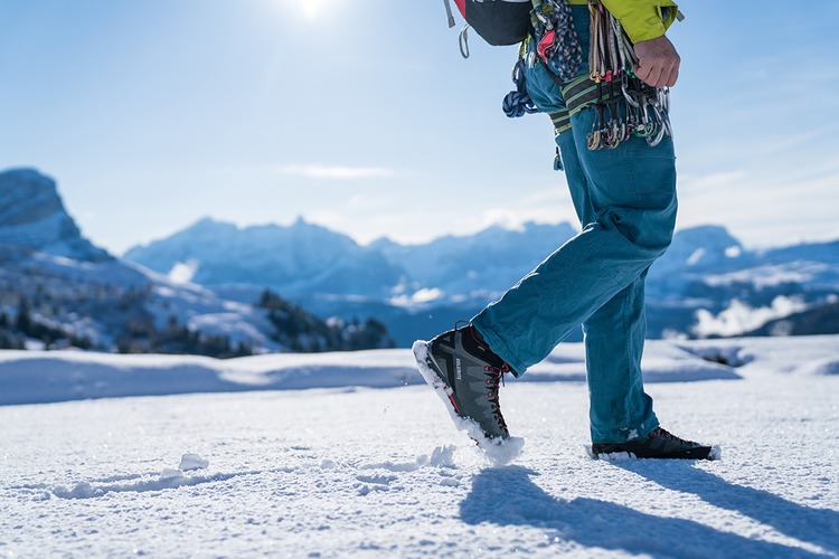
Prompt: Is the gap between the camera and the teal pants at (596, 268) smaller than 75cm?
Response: no

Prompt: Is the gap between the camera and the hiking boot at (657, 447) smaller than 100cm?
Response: no

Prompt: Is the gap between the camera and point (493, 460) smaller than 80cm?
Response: no

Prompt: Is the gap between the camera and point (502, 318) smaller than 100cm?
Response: no

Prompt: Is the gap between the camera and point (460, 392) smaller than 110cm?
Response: no

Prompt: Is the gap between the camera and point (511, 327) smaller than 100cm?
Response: no

